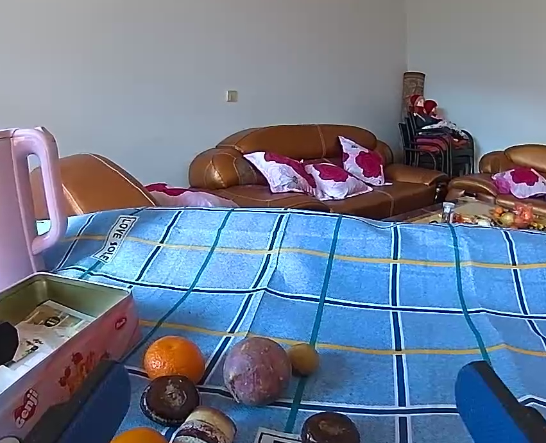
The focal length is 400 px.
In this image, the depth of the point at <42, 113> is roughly 2031 millimeters.
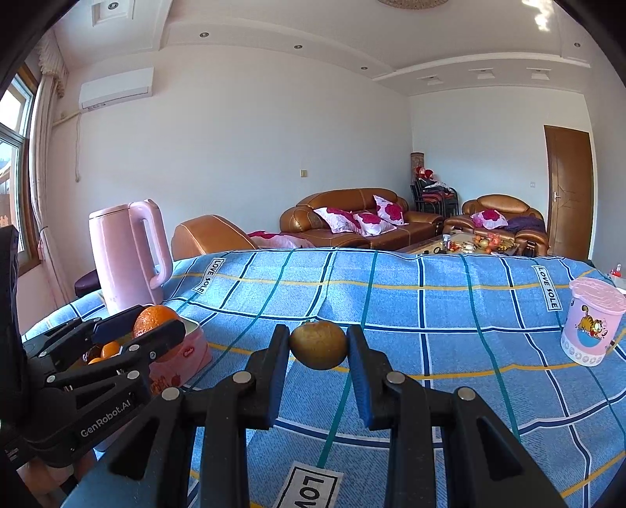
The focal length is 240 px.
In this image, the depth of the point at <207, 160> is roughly 2041 millimeters.
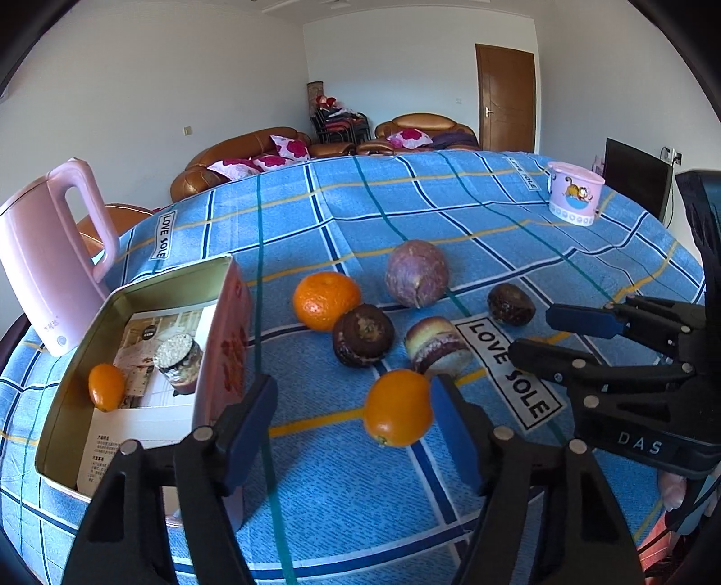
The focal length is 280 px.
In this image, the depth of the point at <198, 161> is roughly 1984 millimeters.
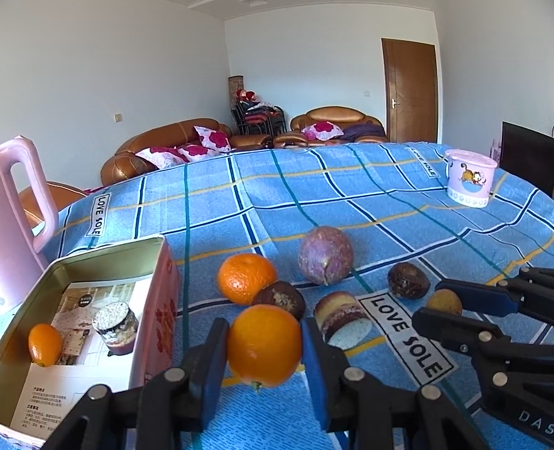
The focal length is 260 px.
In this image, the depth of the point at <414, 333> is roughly 160 millimeters.
